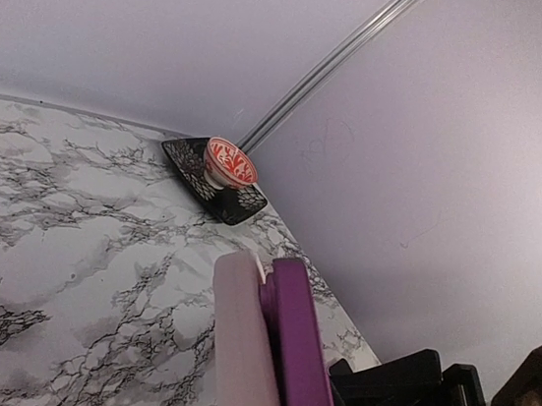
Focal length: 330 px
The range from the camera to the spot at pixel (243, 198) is 26.0 in.
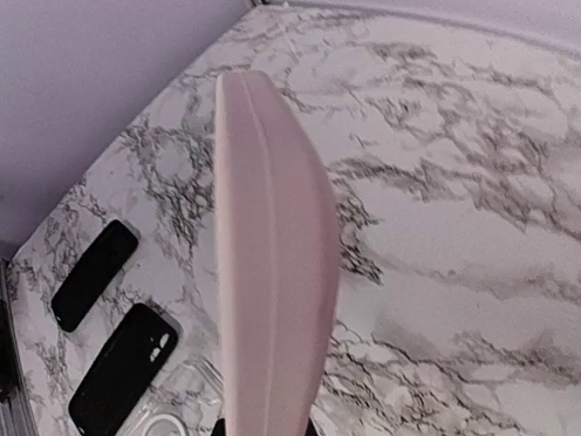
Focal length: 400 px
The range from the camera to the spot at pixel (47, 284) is 20.4 in.
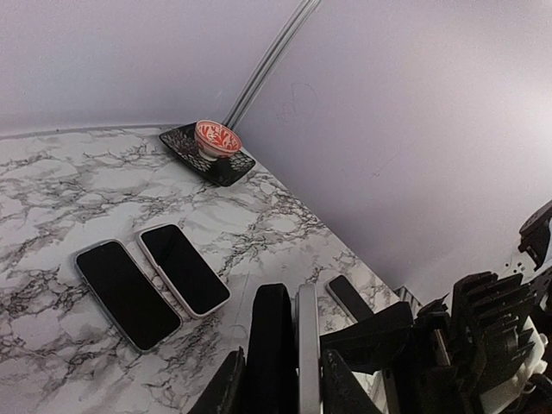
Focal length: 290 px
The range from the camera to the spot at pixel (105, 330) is 10.5 in.
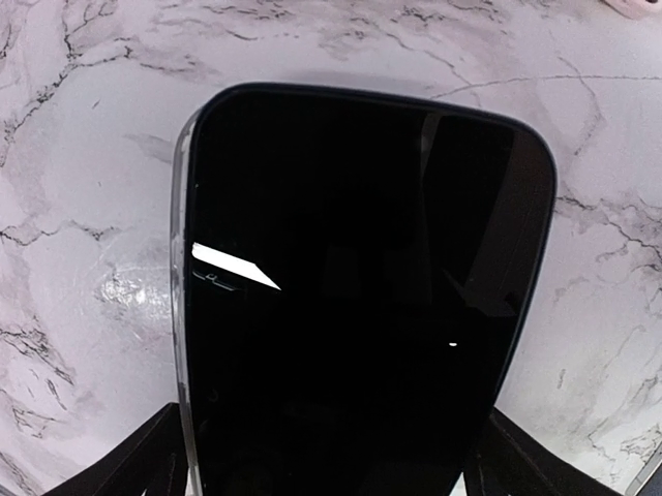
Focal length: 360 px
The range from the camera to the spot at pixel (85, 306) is 3.4 in.
